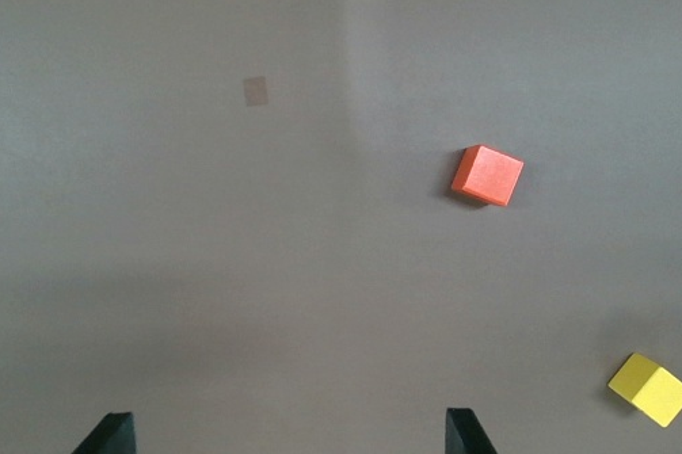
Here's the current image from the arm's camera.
* **the orange-red cube at 486,175 width, estimated:** 67 mm
* **the orange-red cube at 486,175 / the yellow cube at 648,390 distance:** 294 mm
